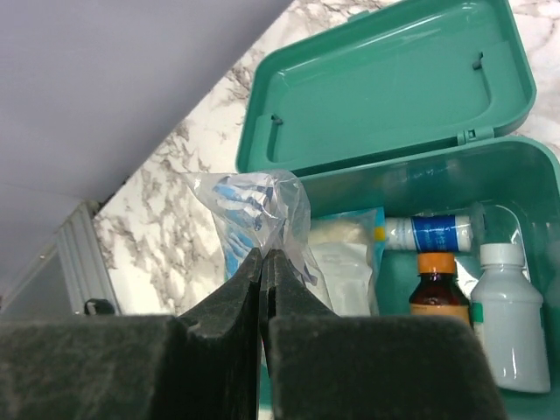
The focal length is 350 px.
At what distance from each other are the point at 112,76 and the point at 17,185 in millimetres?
229

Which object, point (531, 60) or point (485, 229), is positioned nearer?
point (485, 229)

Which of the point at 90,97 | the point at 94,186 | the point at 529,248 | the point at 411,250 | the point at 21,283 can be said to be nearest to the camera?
the point at 529,248

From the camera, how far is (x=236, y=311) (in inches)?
3.15

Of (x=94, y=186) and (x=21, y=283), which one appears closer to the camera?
(x=94, y=186)

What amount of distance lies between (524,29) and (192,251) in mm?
431

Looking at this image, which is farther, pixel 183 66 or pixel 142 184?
pixel 142 184

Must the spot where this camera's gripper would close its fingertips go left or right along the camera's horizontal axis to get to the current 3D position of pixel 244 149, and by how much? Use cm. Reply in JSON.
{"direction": "left", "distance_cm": 2.6}

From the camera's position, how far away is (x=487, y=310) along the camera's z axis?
9.62 inches

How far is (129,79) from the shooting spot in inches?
18.75

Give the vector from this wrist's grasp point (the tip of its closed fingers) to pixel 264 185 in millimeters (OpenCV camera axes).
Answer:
(-1, -30, 0)

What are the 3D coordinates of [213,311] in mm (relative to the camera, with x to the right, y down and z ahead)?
(-16, 23, 81)

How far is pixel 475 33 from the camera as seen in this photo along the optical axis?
0.264 m

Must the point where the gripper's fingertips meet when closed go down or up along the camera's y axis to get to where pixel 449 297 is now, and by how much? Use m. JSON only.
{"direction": "down", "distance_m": 0.047}

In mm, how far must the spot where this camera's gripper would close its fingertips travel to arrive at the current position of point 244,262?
28

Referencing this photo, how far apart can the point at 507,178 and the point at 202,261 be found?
0.341m

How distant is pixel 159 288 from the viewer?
468 mm

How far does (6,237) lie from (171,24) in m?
0.448

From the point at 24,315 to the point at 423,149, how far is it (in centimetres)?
71.8

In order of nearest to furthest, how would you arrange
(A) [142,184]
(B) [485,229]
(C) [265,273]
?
(C) [265,273], (B) [485,229], (A) [142,184]

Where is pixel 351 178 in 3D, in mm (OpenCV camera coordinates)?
(50, -24, 246)

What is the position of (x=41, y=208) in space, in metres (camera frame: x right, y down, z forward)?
(-0.400, -0.005, 0.568)

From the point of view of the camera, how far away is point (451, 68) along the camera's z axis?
0.262 m

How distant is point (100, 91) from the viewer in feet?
1.538

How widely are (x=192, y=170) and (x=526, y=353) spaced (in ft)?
1.385

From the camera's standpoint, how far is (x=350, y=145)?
0.263 meters

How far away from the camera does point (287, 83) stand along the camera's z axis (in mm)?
354
